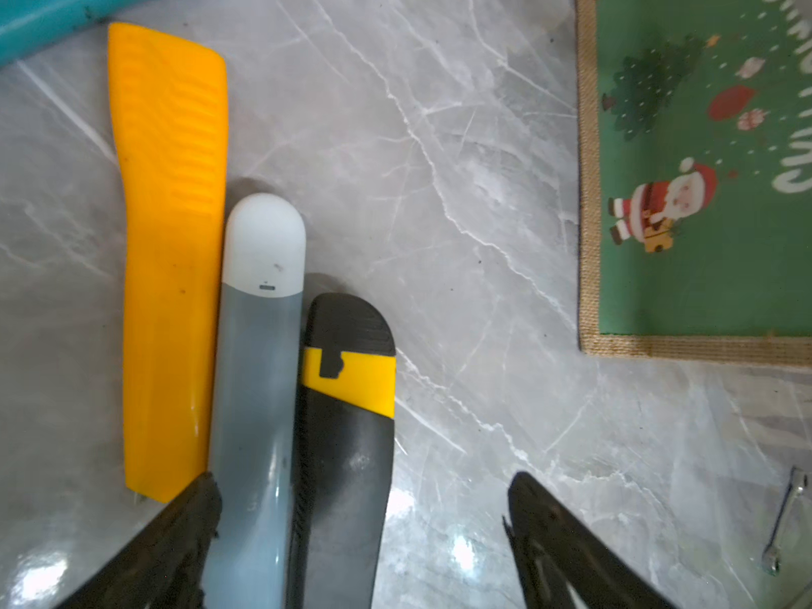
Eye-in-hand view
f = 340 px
Query: Pick the black-and-yellow art knife at column 341, row 448 as your reference: is the orange cutter at column 170, row 264 to the left or to the right in the frame? Answer in JSON.
Result: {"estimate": "left"}
Query: How should the white cap at column 265, row 244 be displaced, using the camera's left/right, up/down and forward/back directions, so that it sits where the orange cutter at column 170, row 264 is? Report lengths in cm. Positive means right and down and forward. Answer in JSON.
Result: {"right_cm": -3, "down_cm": 1, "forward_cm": -1}
Query: Is the white cap at column 265, row 244 too wide to go between the gripper's fingers at their full opening of 6 cm? Answer in JSON.
Result: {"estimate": false}
Query: Down or up in the picture: which way must the white cap at column 265, row 244 go to end up at the black-and-yellow art knife at column 341, row 448? Answer in JSON.
Result: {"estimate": "down"}
